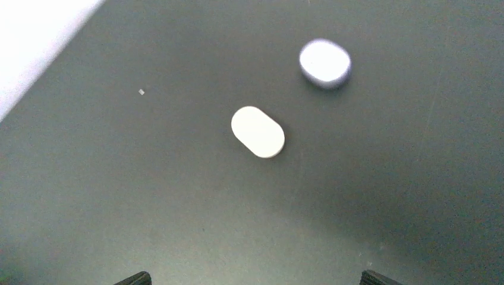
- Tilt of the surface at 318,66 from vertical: 80°
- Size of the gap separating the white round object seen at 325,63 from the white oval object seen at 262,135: 6 centimetres
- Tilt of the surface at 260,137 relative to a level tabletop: 3°
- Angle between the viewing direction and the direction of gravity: 30°
